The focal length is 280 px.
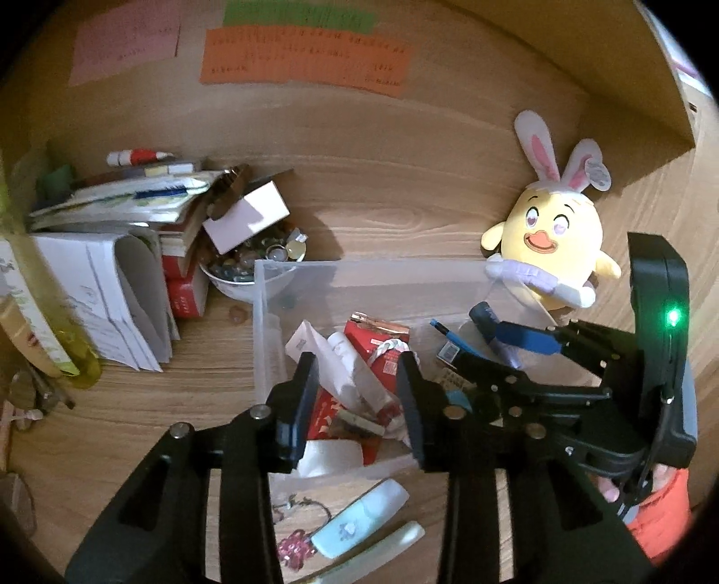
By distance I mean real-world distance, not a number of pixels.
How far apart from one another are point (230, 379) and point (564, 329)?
271mm

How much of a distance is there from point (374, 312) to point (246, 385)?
0.459ft

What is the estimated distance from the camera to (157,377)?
7.30 inches

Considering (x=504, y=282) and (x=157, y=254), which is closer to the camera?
(x=157, y=254)

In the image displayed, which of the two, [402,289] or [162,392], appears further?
[402,289]

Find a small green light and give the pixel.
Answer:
[673, 317]

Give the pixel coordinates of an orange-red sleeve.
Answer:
[661,526]

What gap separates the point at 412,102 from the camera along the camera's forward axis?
9.79 inches

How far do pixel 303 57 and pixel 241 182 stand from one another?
0.465 ft

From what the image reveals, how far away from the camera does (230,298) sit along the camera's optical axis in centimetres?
25.0

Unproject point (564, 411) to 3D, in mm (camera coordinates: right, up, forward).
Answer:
(104, -61, 101)

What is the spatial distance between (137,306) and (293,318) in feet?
0.458

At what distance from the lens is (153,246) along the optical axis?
16.5 centimetres

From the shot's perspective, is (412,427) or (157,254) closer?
(412,427)

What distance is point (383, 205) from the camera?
1.081 feet

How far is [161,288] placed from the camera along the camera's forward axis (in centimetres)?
18.4

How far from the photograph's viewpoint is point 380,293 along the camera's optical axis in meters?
0.256

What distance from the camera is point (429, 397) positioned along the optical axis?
0.089 metres

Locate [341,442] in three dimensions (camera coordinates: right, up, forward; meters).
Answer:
(-0.011, -0.090, 0.146)
